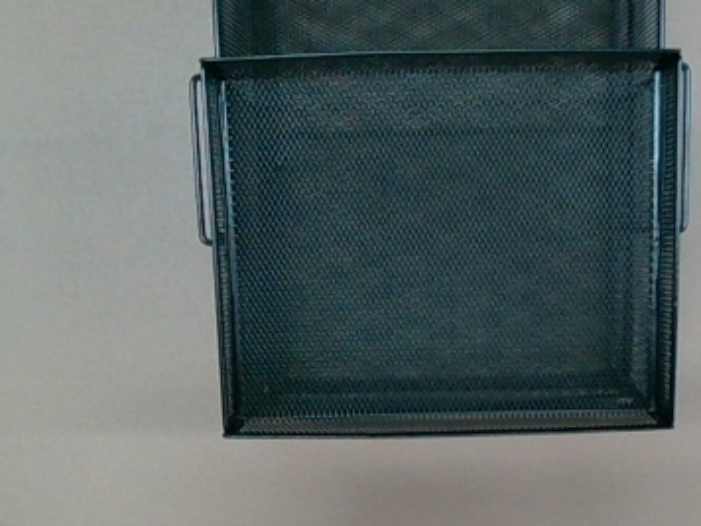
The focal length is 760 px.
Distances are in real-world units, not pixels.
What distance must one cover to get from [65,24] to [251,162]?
227 mm

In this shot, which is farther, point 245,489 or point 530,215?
point 245,489

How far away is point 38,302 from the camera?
585mm

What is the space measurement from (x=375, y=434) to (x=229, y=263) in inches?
4.93

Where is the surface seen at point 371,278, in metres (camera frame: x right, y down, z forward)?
(0.016, 0.012, 0.551)

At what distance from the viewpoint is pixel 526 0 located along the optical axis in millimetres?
535

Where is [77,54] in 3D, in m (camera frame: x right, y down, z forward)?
(-0.190, -0.146, 0.574)

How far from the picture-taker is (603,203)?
53.1 centimetres

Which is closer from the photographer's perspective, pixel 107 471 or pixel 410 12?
pixel 410 12

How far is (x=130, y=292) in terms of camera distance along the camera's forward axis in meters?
0.577

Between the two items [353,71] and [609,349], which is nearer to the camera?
[353,71]

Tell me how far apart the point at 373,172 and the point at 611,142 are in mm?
169

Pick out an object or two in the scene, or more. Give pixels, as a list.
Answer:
- black two-tier mesh basket [440, 231]

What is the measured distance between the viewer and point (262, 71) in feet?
1.356

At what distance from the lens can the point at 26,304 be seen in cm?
58.6

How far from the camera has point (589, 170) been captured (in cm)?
53.2

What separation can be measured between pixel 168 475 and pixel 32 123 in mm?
274

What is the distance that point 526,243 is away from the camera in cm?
53.8
